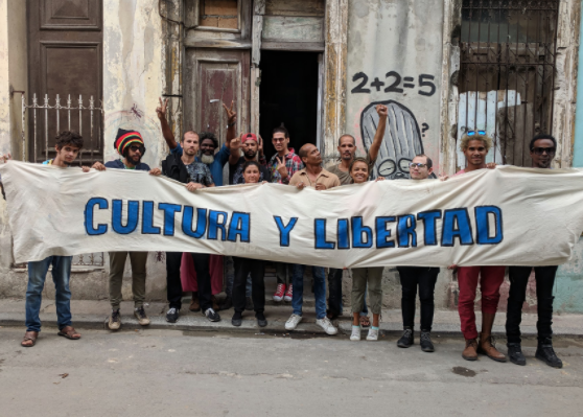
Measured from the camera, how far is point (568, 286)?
683 cm

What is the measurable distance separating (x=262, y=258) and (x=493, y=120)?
3.66 metres

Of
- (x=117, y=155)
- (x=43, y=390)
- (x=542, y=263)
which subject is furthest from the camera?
(x=117, y=155)

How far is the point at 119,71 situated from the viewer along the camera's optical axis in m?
6.47

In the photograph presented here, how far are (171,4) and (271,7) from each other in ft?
4.27

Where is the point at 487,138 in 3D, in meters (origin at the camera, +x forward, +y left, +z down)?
(5.02, -1.82, -0.65)

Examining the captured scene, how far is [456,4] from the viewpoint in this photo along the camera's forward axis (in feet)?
21.7

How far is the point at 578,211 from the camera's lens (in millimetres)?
5068

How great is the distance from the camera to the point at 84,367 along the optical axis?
4.42m

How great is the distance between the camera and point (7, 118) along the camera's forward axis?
6.49 meters

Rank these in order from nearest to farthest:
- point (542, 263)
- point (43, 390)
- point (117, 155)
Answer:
point (43, 390) < point (542, 263) < point (117, 155)

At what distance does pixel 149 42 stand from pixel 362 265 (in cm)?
377

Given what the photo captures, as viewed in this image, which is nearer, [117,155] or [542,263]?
[542,263]

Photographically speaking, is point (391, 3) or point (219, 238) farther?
point (391, 3)

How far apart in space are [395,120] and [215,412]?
433 cm

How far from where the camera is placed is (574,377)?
4659 millimetres

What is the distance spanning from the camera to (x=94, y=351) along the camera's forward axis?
481cm

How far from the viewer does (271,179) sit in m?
6.20

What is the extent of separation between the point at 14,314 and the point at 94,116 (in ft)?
9.00

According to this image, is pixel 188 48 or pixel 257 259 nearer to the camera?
pixel 257 259

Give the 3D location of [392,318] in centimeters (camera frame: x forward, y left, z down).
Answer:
(614, -114, 124)

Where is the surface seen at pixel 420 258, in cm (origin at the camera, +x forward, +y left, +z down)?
(519, -124, 48)

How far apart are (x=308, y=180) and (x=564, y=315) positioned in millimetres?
3715
